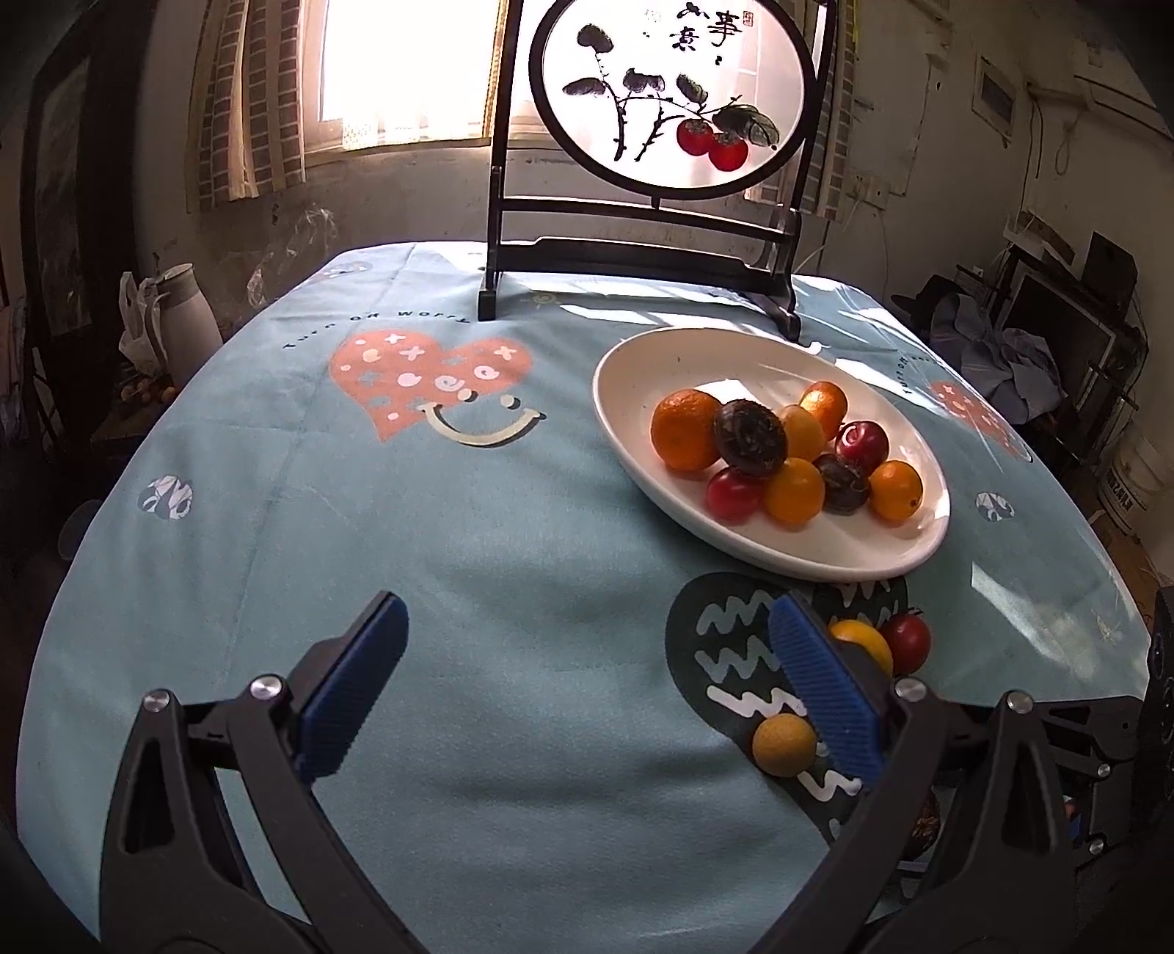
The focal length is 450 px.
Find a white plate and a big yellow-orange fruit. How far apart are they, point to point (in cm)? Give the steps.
White plate: pixel (858, 548), depth ≈ 22.4 cm
Big yellow-orange fruit: pixel (682, 419), depth ≈ 23.4 cm
Offset across the image ≈ 12.8 cm
Depth offset = 23.4 - 22.4 = 1.0 cm
Total distance = √(offset across the image² + depth offset²) = √(12.8² + 1.0²) = 12.8 cm
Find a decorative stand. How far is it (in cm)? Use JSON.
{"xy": [739, 140], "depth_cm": 36.6}
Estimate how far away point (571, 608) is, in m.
0.190
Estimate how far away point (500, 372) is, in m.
0.324
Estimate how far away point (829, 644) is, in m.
0.084
